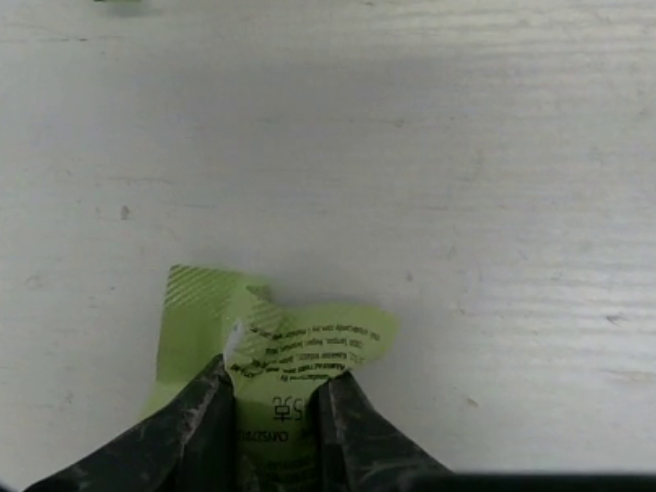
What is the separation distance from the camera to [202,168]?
150mm

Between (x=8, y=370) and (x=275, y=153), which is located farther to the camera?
(x=8, y=370)

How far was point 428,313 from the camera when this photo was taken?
15.0cm

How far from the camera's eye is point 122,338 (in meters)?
0.16

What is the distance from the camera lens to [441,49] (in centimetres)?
13.8

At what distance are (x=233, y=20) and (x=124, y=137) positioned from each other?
37 millimetres

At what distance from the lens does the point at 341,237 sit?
0.489 feet

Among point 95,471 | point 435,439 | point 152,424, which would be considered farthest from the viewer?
point 435,439

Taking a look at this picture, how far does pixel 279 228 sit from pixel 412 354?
0.143ft

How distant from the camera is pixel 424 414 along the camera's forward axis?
0.16 m

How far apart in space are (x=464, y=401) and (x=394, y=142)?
64mm

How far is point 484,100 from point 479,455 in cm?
8.5

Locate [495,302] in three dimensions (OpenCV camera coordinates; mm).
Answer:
(38, 13, 148)

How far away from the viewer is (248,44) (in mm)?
143

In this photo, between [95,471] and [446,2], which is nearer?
[95,471]

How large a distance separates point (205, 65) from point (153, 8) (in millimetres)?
17

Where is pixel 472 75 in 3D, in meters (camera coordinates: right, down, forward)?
(0.030, -0.035, 0.138)

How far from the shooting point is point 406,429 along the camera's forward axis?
0.516 feet

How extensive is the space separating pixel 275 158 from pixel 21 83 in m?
0.06

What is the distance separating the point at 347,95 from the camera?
14.2 cm

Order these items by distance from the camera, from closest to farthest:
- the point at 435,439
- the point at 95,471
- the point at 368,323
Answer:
the point at 95,471 < the point at 368,323 < the point at 435,439

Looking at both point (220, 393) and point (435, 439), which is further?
point (435, 439)

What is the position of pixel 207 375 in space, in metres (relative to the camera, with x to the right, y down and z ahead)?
(-0.024, 0.026, 0.126)
